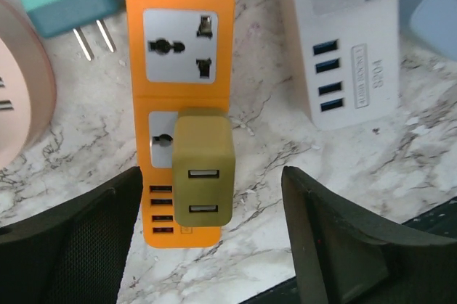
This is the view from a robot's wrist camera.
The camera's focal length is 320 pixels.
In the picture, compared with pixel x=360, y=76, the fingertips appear lower.
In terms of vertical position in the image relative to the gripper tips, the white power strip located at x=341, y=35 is further up.
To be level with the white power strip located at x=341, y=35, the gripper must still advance 5.2 centimeters.
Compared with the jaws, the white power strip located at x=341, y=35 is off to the right.
